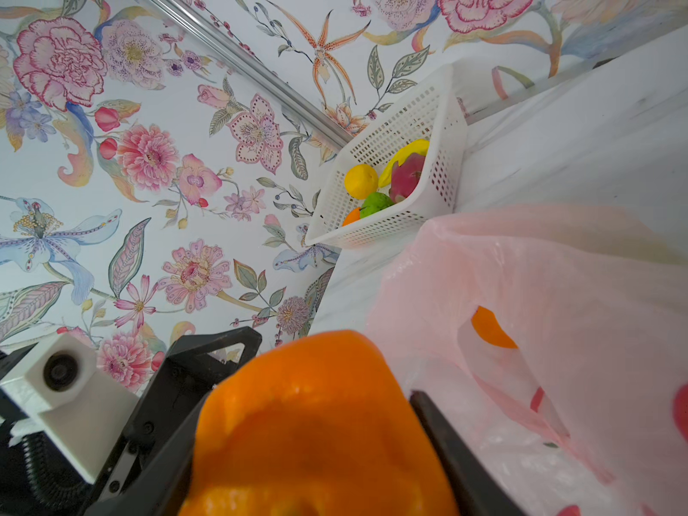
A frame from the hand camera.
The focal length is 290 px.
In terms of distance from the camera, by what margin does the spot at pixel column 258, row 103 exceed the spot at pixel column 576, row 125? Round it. approx. 32 centimetres
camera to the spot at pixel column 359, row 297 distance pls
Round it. approx. 58 centimetres
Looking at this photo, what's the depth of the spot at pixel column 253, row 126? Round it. approx. 69 centimetres
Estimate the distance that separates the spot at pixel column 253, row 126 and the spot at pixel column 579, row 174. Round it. approx. 63 centimetres
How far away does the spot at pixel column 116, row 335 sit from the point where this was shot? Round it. approx. 55 centimetres
